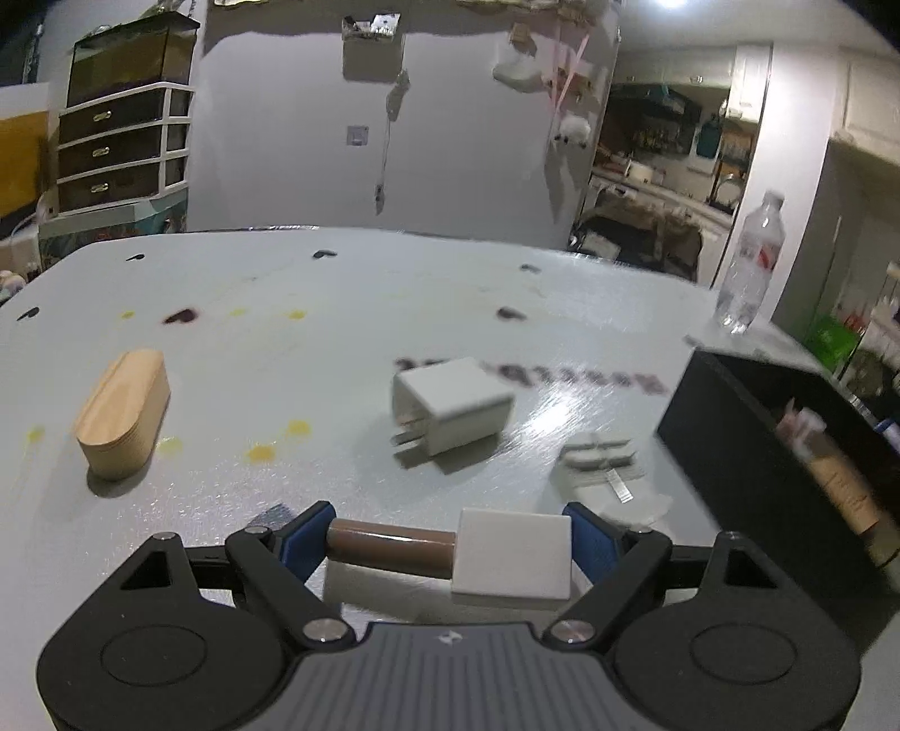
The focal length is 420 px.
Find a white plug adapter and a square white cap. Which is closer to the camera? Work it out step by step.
White plug adapter: pixel (453, 405), depth ≈ 20.4 cm
Square white cap: pixel (513, 555), depth ≈ 12.0 cm
Comparison: 12.0 < 20.4
Answer: square white cap
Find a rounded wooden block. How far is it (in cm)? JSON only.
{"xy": [124, 414], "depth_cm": 16.0}
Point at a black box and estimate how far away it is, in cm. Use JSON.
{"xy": [748, 450], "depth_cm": 18.0}
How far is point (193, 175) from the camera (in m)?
0.848
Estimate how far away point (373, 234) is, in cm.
52.4
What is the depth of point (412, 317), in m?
0.336
